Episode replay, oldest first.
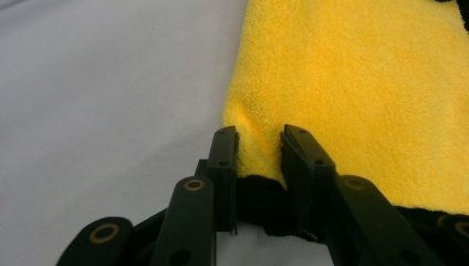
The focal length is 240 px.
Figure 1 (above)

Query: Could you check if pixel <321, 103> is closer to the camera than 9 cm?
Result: no
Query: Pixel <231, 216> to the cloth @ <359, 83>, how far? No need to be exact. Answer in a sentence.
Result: The real-world distance between pixel <231, 216> and the cloth @ <359, 83> is approximately 10 cm.
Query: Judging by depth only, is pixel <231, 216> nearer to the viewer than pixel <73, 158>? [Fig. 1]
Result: yes
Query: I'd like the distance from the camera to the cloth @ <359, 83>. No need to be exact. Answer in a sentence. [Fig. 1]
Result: The cloth @ <359, 83> sits 13 cm from the camera.
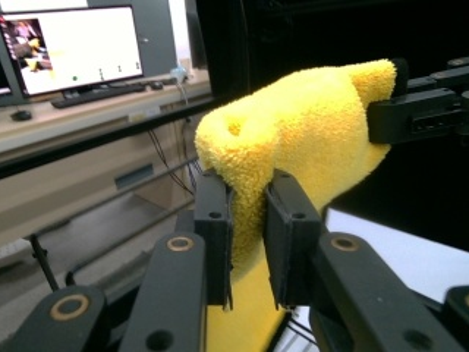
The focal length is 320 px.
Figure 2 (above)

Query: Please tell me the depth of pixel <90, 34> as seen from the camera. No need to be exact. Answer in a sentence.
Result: Relative to the camera, pixel <90, 34> sits at a depth of 150 cm.
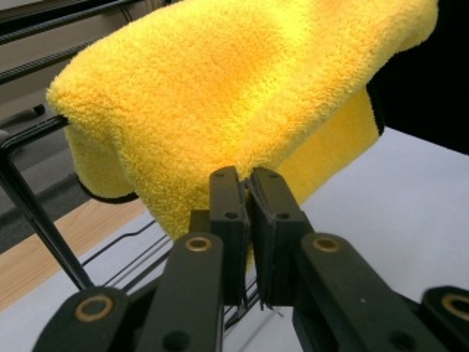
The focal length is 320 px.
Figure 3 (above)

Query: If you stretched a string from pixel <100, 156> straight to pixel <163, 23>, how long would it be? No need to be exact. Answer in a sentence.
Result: The straight-line distance between pixel <100, 156> and pixel <163, 23> is 6 cm.
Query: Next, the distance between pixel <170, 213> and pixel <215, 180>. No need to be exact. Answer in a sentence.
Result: The 3D distance between pixel <170, 213> and pixel <215, 180> comes to 3 cm.
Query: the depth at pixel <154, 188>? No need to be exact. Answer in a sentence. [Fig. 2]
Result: The distance between the camera and pixel <154, 188> comes out to 198 cm.
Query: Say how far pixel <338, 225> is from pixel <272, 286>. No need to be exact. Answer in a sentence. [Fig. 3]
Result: Pixel <338, 225> and pixel <272, 286> sit about 34 cm from each other.
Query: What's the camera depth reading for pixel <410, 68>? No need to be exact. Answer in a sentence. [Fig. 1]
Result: The image puts pixel <410, 68> at a depth of 14 cm.
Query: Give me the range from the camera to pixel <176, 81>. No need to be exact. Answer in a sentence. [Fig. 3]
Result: The z-distance from the camera to pixel <176, 81> is 13 cm.
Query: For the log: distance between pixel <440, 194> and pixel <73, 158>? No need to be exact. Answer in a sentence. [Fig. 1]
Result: Between pixel <440, 194> and pixel <73, 158>, the distance is 16 cm.
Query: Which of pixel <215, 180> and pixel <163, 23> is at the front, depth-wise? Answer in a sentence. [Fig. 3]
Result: Out of pixel <215, 180> and pixel <163, 23>, closest to the camera is pixel <215, 180>.
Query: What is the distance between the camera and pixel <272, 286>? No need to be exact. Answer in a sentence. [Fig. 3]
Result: Judging by eye, pixel <272, 286> is 8 cm from the camera.
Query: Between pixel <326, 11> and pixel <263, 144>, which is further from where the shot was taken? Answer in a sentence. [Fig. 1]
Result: Looking at pixel <263, 144> and pixel <326, 11>, the one further back is pixel <326, 11>.
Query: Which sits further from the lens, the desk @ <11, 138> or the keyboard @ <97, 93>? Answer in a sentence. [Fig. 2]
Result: Depth comparison of the keyboard @ <97, 93> and the desk @ <11, 138>: the farther is the keyboard.
